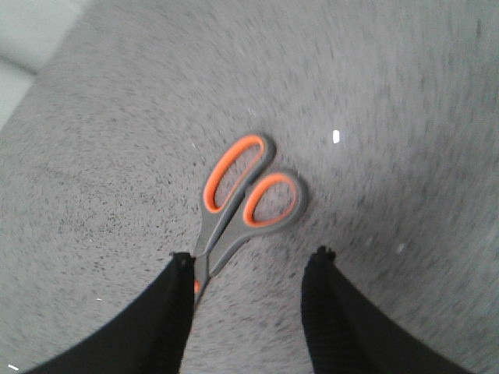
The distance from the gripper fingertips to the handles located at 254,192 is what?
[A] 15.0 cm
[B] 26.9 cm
[A]
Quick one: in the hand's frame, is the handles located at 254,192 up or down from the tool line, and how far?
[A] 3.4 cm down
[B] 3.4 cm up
[A]
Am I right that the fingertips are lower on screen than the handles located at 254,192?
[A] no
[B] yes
[B]
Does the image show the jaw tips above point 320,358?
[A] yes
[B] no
[A]
